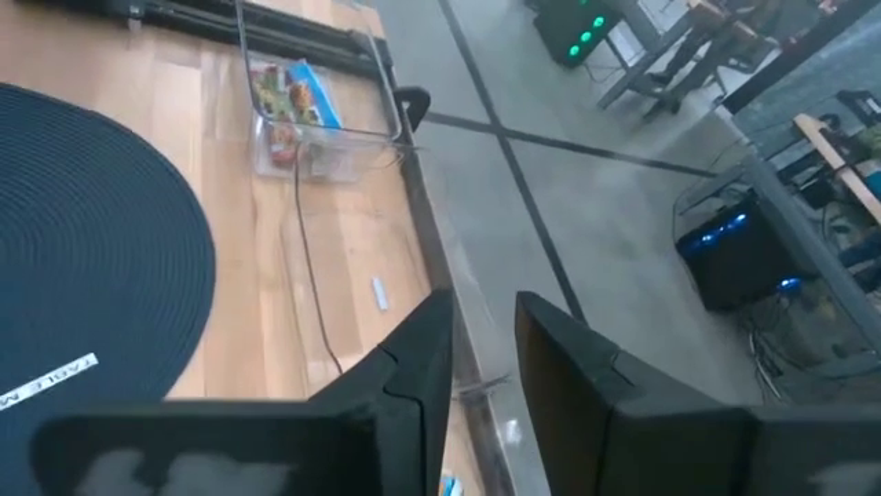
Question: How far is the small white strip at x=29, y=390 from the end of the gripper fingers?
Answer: That's about 36 cm.

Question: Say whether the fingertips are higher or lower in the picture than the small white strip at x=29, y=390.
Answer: The fingertips are higher in the picture.

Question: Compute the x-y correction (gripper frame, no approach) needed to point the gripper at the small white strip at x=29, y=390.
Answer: Shift 30 cm to the left and 15 cm down.

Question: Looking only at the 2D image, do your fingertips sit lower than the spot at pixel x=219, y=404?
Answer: No.

